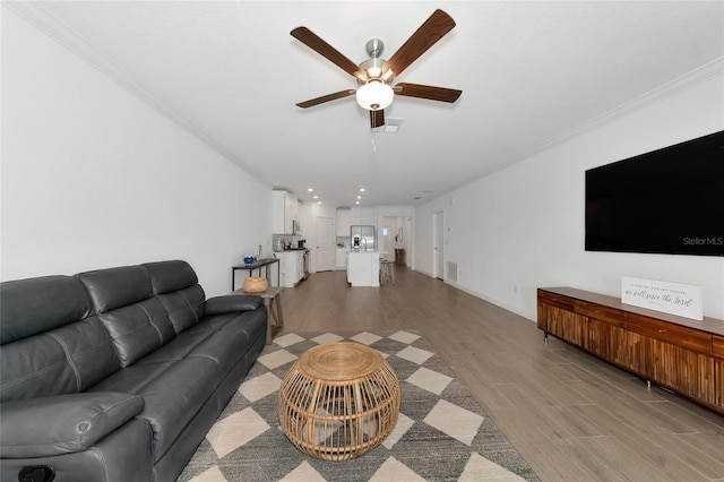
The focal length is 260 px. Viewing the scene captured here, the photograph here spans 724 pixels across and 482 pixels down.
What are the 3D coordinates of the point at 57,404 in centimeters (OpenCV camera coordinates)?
(-118, 63, 101)

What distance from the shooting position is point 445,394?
216cm

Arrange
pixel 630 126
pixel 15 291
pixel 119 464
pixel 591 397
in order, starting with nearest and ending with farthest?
pixel 119 464
pixel 15 291
pixel 591 397
pixel 630 126

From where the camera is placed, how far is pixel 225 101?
247cm

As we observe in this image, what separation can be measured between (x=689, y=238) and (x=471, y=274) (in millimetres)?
3756

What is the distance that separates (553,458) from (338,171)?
458 cm

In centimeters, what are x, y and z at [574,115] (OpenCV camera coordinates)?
(226, -133, 277)

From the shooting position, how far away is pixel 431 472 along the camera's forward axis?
1.44m

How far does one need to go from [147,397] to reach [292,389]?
28.2 inches

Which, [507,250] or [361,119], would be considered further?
[507,250]

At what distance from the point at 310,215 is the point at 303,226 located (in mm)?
486

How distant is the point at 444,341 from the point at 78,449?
3.16m

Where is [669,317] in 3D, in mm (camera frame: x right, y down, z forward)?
(2434, 605, 2064)

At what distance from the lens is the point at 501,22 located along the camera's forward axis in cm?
157

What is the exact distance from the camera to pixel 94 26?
164 cm

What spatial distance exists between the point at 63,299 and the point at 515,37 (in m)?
3.17

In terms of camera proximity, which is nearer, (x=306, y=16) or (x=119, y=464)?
(x=119, y=464)

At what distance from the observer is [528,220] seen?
4.06m

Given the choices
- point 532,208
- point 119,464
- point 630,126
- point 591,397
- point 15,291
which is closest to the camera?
point 119,464

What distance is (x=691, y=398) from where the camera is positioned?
73.7 inches

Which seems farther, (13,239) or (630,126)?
(630,126)

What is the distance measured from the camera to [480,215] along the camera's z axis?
5.50 m

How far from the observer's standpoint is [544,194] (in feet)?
12.3
